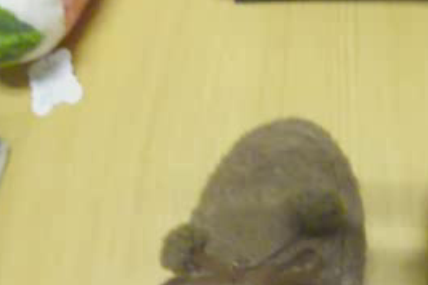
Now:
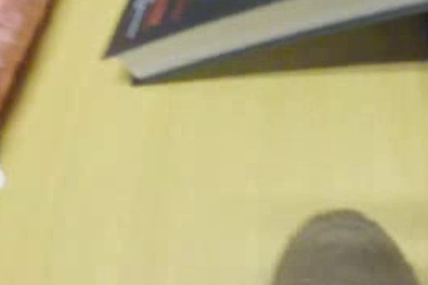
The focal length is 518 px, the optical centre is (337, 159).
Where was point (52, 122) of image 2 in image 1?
[142, 33]
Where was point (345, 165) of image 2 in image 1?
out of view
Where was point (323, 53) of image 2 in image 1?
out of view
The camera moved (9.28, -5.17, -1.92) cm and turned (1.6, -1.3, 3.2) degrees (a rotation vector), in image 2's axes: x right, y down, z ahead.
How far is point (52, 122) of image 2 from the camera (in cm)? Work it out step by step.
Same point in image 1: (142, 33)
Lens distortion: too large to triangulate
Depth by eye: about 38.8 cm
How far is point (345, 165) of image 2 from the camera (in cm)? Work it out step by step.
Same point in image 1: out of view, so can't triangulate
Depth by eye: about 34.8 cm
